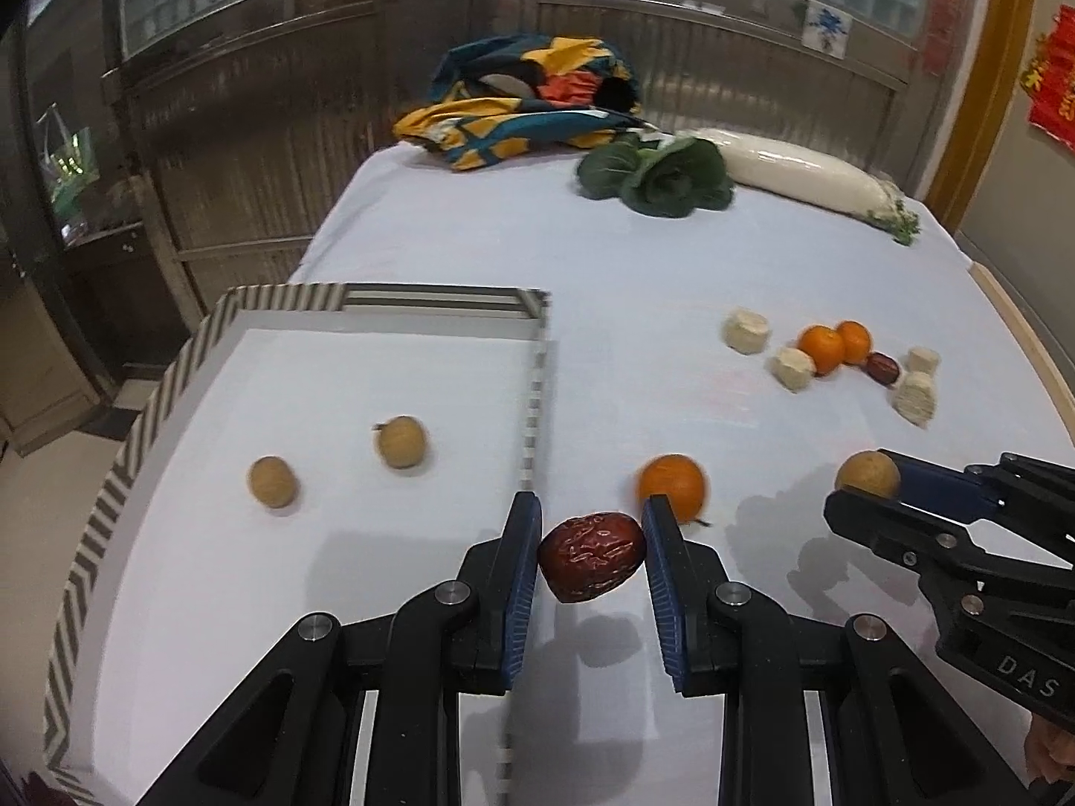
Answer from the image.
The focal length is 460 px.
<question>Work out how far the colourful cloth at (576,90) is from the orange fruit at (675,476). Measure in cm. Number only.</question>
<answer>52.7</answer>
